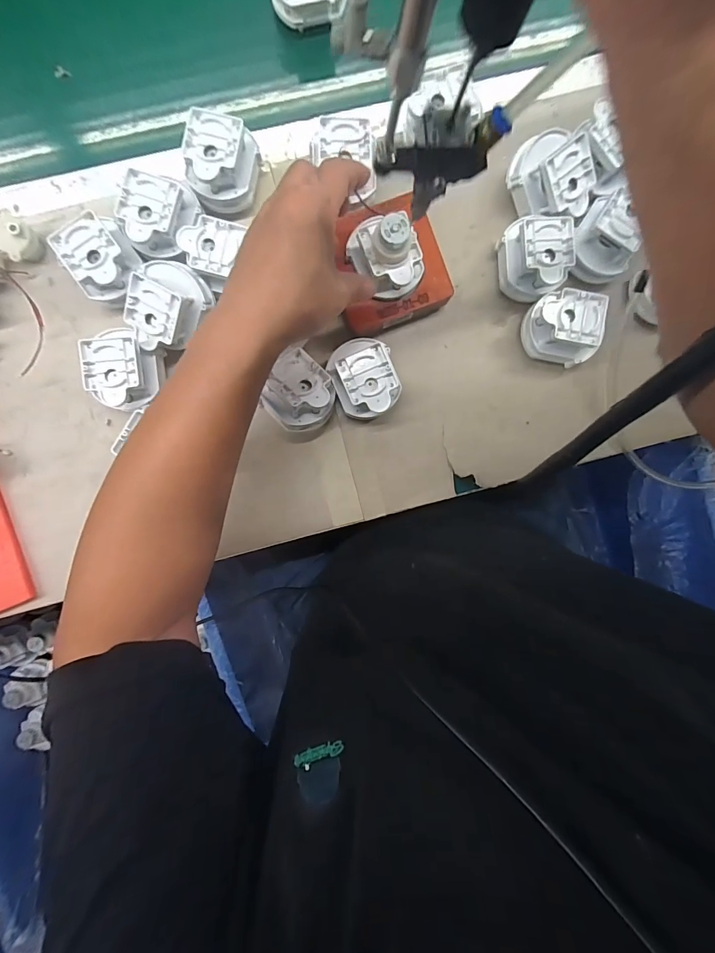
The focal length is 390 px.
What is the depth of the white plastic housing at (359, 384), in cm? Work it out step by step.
Edge pixels: (349, 341), (379, 416)
Real span ≈ 7.5 cm
Apparent span = √((379 - 349)² + (416 - 341)²) = 81 px
Depth = focal length × real span / apparent span = 390 × 7.5 / 81 = 36.1 cm
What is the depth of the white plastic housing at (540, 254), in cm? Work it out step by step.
Edge pixels: (531, 215), (531, 304)
Real span ≈ 8.1 cm
Apparent span = 304 - 215 = 89 px
Depth = focal length × real span / apparent span = 390 × 8.1 / 89 = 35.5 cm
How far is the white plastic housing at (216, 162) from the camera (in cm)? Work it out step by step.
Edge pixels: (222, 112), (222, 216)
Real span ≈ 9.2 cm
Apparent span = 216 - 112 = 104 px
Depth = focal length × real span / apparent span = 390 × 9.2 / 104 = 34.5 cm
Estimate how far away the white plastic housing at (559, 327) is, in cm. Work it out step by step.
Edge pixels: (520, 326), (605, 326)
Real span ≈ 8.0 cm
Apparent span = 605 - 520 = 85 px
Depth = focal length × real span / apparent span = 390 × 8.0 / 85 = 36.7 cm
